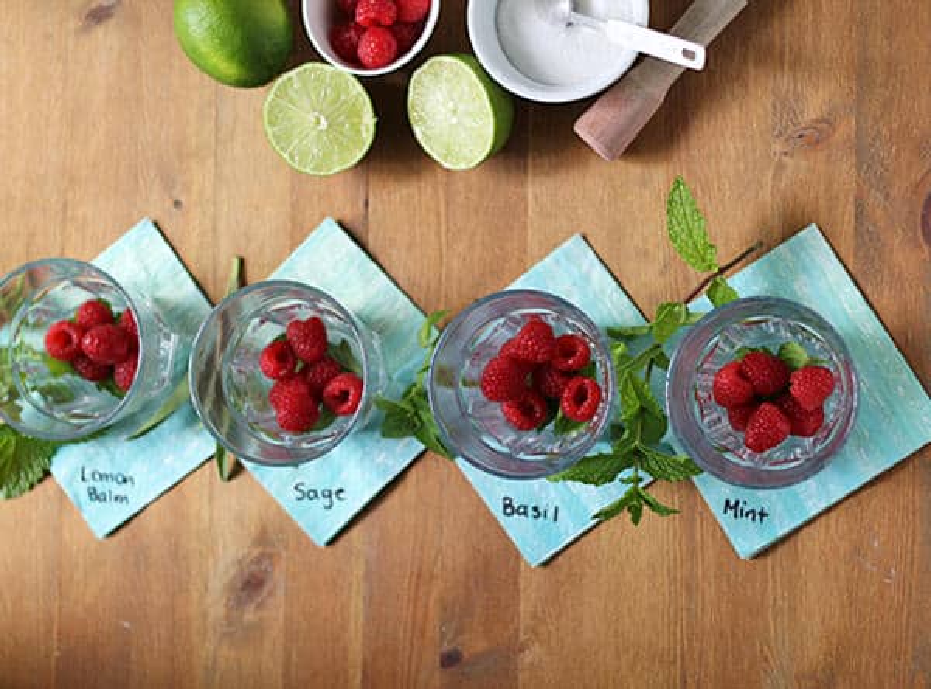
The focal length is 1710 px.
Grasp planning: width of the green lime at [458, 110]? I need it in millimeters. roughly 54 mm
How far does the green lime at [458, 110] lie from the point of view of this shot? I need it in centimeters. The green lime at [458, 110] sits about 80.7 cm away.
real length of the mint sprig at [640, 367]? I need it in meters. Looks like 0.155 m.
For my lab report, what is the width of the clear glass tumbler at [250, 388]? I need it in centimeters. 8.8 cm
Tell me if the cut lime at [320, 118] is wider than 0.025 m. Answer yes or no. Yes.
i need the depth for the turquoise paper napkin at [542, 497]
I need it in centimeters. I'd estimate 83.3 cm.
